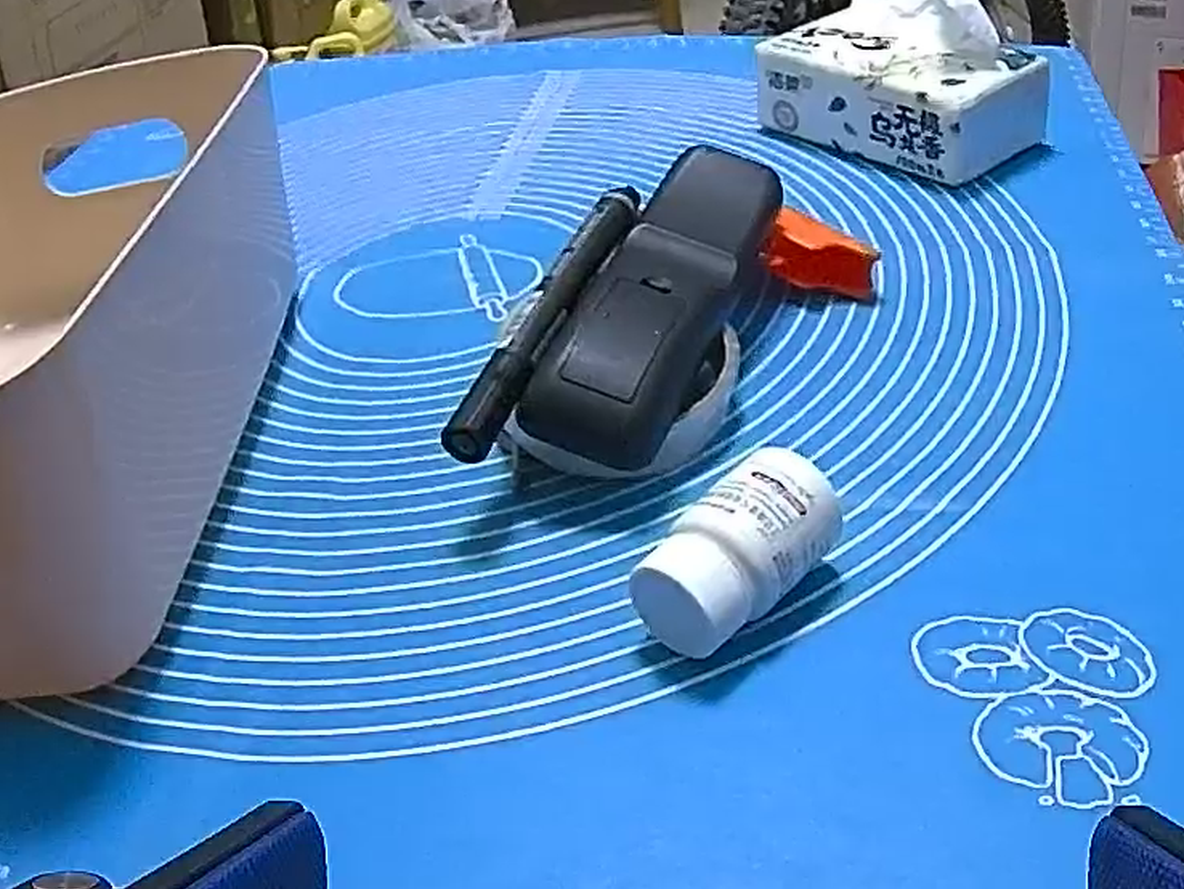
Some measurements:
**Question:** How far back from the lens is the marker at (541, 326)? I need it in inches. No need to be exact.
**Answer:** 16 in.

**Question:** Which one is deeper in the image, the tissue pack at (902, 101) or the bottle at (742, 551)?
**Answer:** The tissue pack.

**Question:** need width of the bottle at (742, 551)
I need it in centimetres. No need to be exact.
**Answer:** 4 cm.

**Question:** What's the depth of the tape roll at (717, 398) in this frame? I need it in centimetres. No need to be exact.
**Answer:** 41 cm.

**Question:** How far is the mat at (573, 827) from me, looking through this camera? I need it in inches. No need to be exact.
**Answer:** 12 in.

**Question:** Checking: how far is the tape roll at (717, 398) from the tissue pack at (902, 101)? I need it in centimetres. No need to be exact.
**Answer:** 24 cm.

